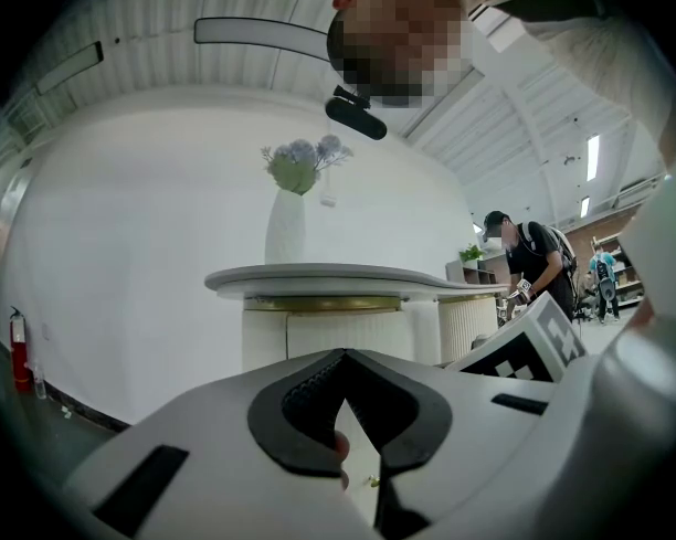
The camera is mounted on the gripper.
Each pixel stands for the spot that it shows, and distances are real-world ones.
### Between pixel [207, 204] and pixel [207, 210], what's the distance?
3.2 centimetres or so.

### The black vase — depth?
There isn't a black vase in this view.

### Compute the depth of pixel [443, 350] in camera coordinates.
Roughly 65.1 centimetres.

